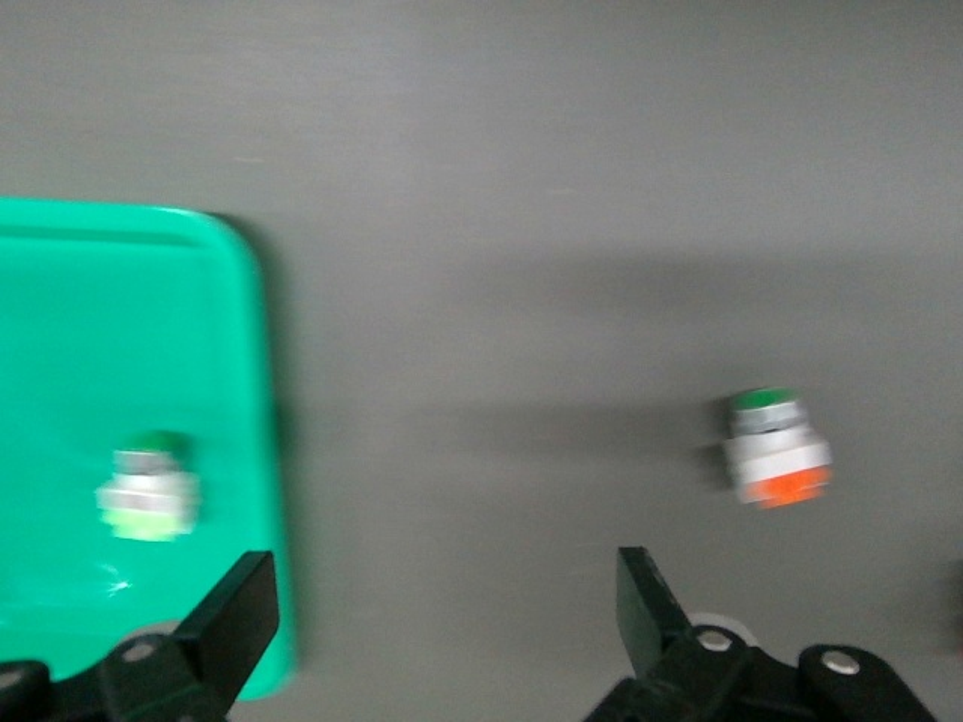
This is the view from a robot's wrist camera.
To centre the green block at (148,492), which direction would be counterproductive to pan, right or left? right
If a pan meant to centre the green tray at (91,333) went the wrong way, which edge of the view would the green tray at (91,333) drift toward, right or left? left
